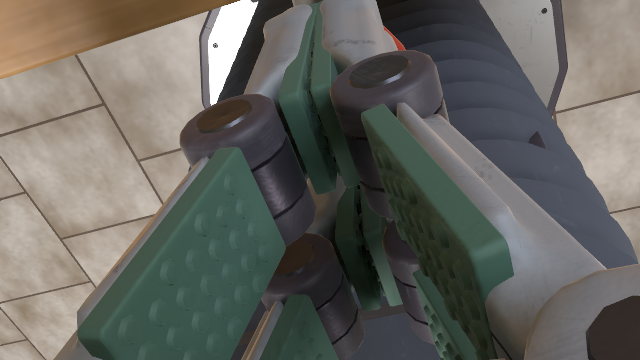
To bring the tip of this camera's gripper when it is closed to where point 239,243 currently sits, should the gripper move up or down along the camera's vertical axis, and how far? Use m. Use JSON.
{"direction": "down", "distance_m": 0.019}

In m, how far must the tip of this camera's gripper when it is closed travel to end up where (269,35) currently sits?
0.027

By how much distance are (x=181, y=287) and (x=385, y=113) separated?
0.033 meters

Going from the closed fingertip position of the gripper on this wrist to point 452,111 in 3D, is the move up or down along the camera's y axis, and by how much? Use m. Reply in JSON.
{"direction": "up", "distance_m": 0.032}

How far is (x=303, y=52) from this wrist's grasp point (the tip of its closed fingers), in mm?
28

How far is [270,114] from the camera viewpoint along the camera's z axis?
8.7 cm

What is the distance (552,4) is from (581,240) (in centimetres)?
70.2

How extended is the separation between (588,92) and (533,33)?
40.5 cm

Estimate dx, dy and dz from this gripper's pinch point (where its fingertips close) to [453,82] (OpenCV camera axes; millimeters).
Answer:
(90, -60, 295)

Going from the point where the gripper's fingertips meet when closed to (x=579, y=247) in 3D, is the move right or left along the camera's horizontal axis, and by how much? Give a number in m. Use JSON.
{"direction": "right", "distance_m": 0.017}

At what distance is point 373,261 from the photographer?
110 mm

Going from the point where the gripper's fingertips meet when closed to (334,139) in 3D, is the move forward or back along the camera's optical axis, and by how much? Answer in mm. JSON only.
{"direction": "back", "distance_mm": 33}

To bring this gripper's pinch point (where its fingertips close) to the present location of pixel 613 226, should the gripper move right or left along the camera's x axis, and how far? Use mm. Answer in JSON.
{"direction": "right", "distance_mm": 148}

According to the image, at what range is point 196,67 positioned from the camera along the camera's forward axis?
1.220 metres

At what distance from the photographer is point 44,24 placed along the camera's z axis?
369 millimetres

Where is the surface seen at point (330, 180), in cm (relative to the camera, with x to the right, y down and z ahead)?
(0.2, 0.0, 10.0)

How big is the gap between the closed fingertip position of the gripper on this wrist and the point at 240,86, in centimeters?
42.0

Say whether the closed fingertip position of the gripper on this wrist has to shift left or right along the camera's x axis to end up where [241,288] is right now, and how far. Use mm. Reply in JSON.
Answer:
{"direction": "left", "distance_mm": 17}

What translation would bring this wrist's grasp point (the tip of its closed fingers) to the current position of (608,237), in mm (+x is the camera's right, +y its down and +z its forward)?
(143, 40, 174)

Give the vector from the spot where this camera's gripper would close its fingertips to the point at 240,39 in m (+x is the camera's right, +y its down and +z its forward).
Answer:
(-0.131, -0.209, 0.785)
